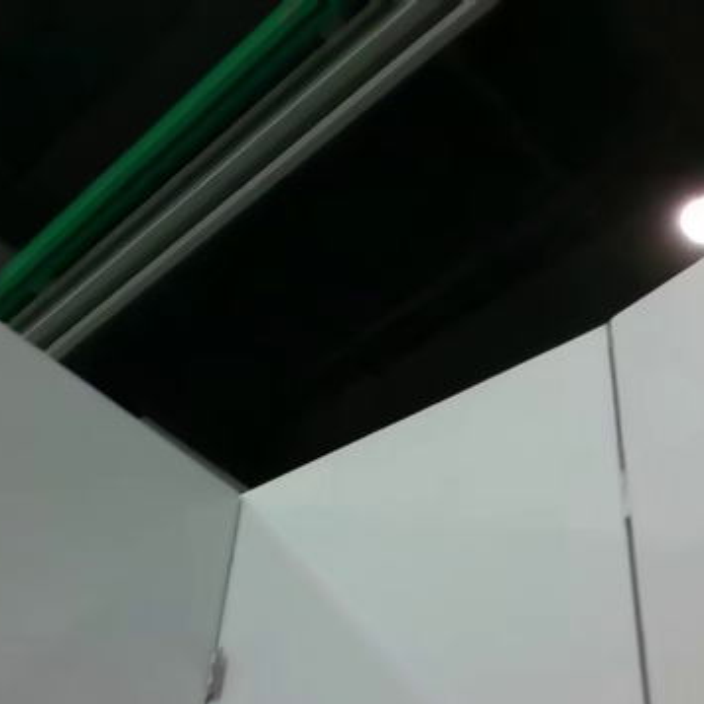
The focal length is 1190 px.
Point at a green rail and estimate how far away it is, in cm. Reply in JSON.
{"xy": [279, 44], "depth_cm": 206.7}
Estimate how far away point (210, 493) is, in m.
1.101
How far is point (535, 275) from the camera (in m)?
2.684
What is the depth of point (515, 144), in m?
2.433
